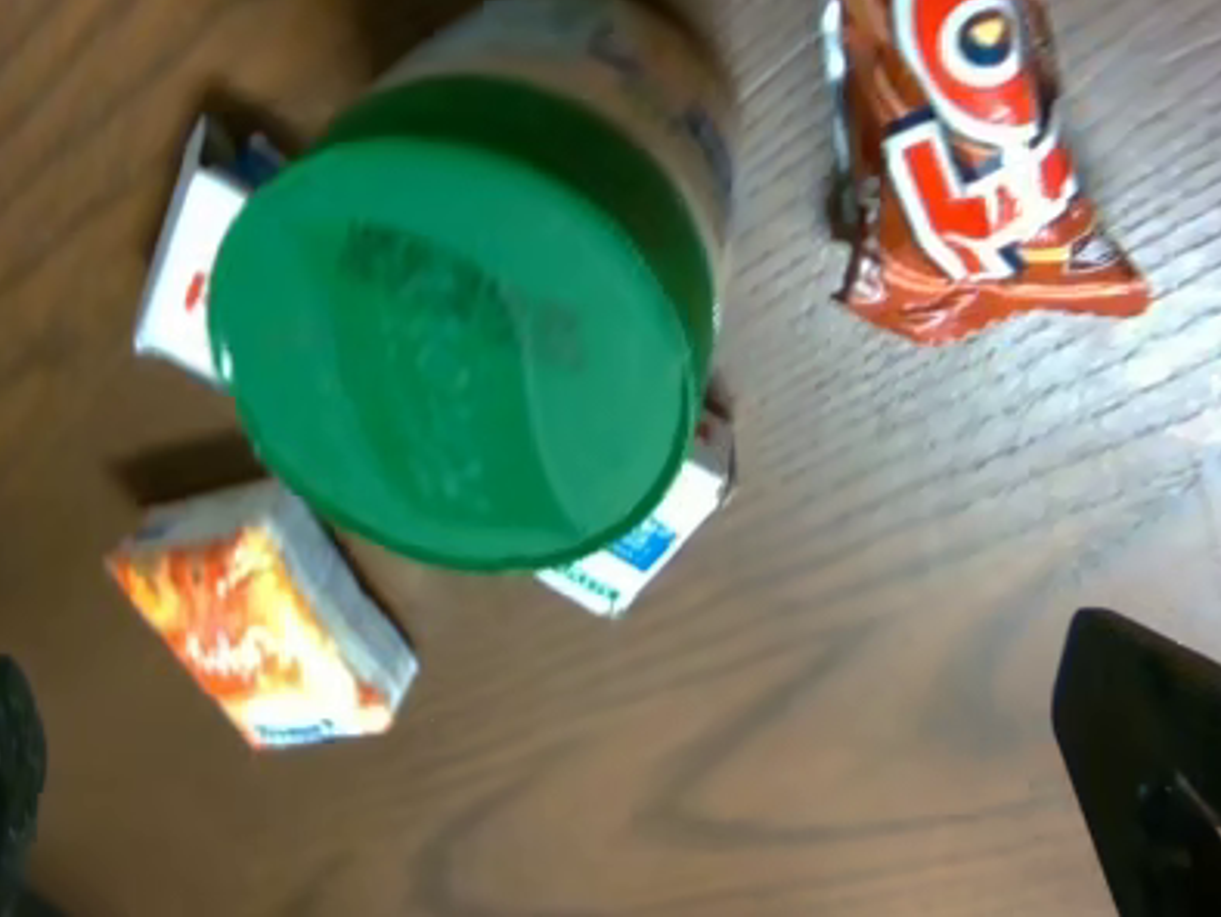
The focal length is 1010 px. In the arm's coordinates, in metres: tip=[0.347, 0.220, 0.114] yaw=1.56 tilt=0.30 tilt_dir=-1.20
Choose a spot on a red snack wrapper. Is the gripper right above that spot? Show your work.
Red snack wrapper: pixel (962, 66)
Spot straight below the gripper: (607, 485)
Offset right in the image ≈ 0.038 m
Offset up in the image ≈ 0.041 m
Image right, in the arm's axes = (cos(yaw), sin(yaw)) = (cos(1.56), sin(1.56)) = (0.011, 1.000)
Image up, in the arm's axes = (-sin(yaw), cos(yaw)) = (-1.000, 0.011)
Move = offset right × image right + offset up × image up = 0.038 × (0.011, 1.000) + 0.041 × (-1.000, 0.011) = (-0.041, 0.038) m
Target = tip + move = (0.347, 0.220) + (-0.041, 0.038) = (0.306, 0.258) m
Distance to move = √((-0.041)² + 0.038²) = 0.056 m
Lined up (within 0.02 m)? 0.056 ≥ 0.02, so no
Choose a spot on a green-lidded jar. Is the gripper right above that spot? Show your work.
Green-lidded jar: pixel (463, 314)
Spot straight below the gripper: (607, 485)
Offset right in the image ≈ -0.018 m
Offset up in the image ≈ 0.022 m
Image right, in the arm's axes = (cos(yaw), sin(yaw)) = (cos(1.56), sin(1.56)) = (0.011, 1.000)
Image up, in the arm's axes = (-sin(yaw), cos(yaw)) = (-1.000, 0.011)
Move = offset right × image right + offset up × image up = -0.018 × (0.011, 1.000) + 0.022 × (-1.000, 0.011) = (-0.022, -0.018) m
Target = tip + move = (0.347, 0.220) + (-0.022, -0.018) = (0.325, 0.202) m
Distance to move = √((-0.022)² + (-0.018)²) = 0.028 m
Lined up (within 0.02 m)? 0.028 ≥ 0.02, so no
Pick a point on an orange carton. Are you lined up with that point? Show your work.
Orange carton: pixel (261, 614)
Spot straight below the gripper: (607, 485)
Offset right in the image ≈ -0.095 m
Offset up in the image ≈ -0.103 m
Image right, in the arm's axes = (cos(yaw), sin(yaw)) = (cos(1.56), sin(1.56)) = (0.011, 1.000)
Image up, in the arm's axes = (-sin(yaw), cos(yaw)) = (-1.000, 0.011)
Move = offset right × image right + offset up × image up = -0.095 × (0.011, 1.000) + (-0.103) × (-1.000, 0.011) = (0.102, -0.096) m
Target = tip + move = (0.347, 0.220) + (0.102, -0.096) = (0.449, 0.124) m
Distance to move = √(0.102² + (-0.096)²) = 0.140 m
Lined up (within 0.02 m)? 0.140 ≥ 0.02, so no
